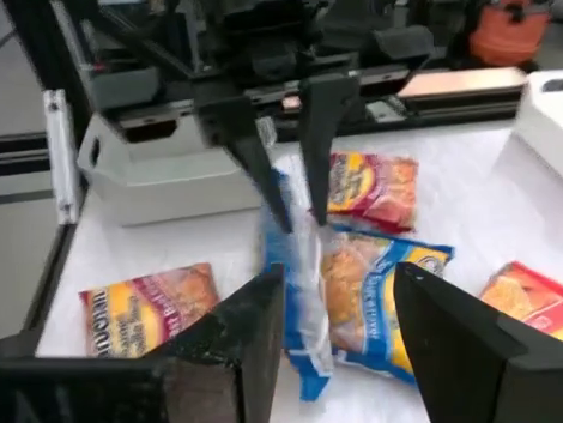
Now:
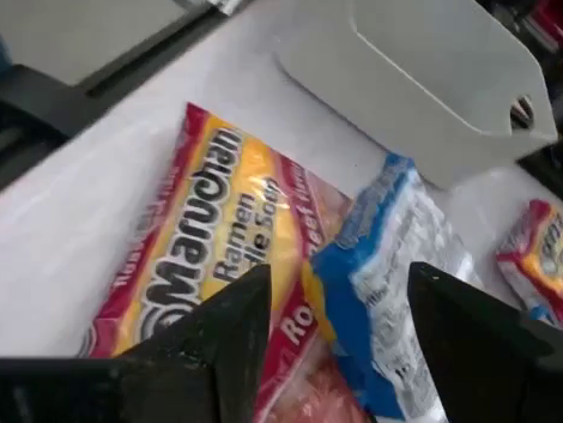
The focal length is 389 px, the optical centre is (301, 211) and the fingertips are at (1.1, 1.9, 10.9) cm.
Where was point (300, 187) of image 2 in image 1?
[150, 288]
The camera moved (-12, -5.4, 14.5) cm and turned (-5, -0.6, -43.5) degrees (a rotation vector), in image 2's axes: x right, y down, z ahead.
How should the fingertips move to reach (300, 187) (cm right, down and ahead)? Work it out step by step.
In image 1: (150, 288)
Lens distortion: small
Without the rotation = (150, 288) rotated by (5, 0.6, 43.5) degrees = (155, 134)
Disparity in x = 155 - 300 = -145 px
Pixels from centre = 155 - 301 = -146 px
Depth = (focal length * move right - pixels from centre * move ahead) / disparity = (389 * (-12) - (-146) * 14.5) / (-145) = (-4668 - (-2117)) / (-145) = -2551 / (-145) = 17.6 cm
Right of the camera = (x - centre x) * depth / focal length = (300 - 301) * 17.6 / 389 = 0.0 cm
Down from the camera = (y - centre y) * depth / focal length = (187 - 211) * 17.6 / 389 = -1.1 cm
Offset = (right, down, depth) - fingertips = (0.0, -1.1, 17.6) - (1.1, 1.9, 10.9) = (-1.1, -3.0, 6.7) cm
Between the fingers? no
